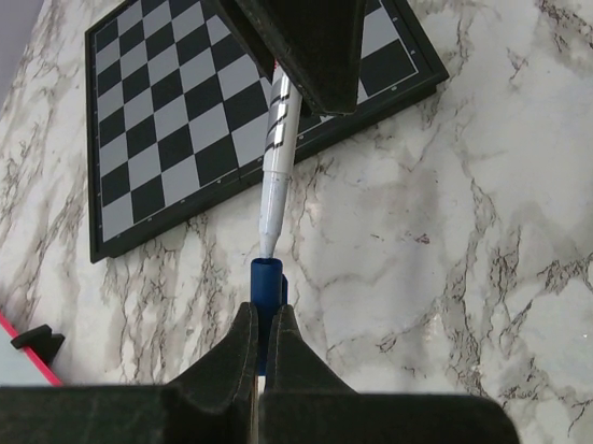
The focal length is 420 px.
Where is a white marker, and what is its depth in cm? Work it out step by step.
Pixel: (286, 99)
Endpoints: (267, 257), (288, 77)
Apparent size = √((288 - 267)² + (257 - 77)²) = 181 px
Actual size ≈ 5.8 cm
Distance from the camera = focal length · actual size / apparent size = 420 · 5.8 / 181 = 13.5 cm
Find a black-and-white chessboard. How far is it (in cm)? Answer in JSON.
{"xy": [179, 110], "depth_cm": 37.5}
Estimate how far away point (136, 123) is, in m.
0.399
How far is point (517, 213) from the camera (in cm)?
24.3
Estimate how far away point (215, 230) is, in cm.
34.1
